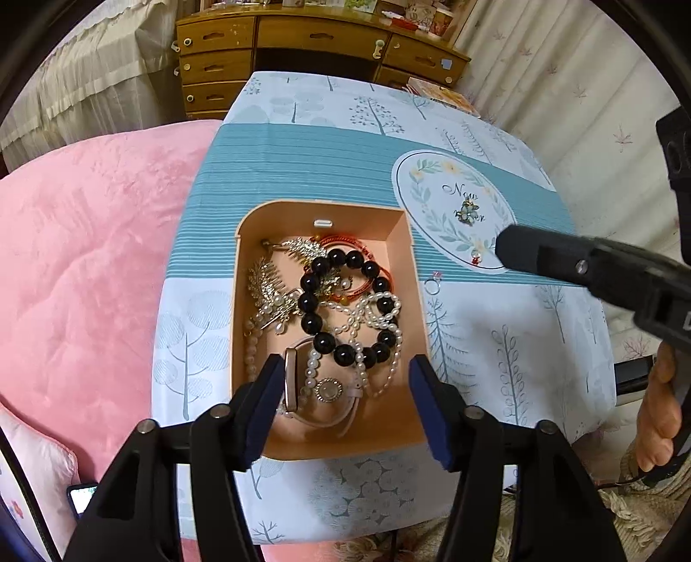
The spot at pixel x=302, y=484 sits 159 mm from the camera.
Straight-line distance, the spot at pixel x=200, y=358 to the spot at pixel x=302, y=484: 123 mm.
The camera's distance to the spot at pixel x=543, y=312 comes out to 275 mm.
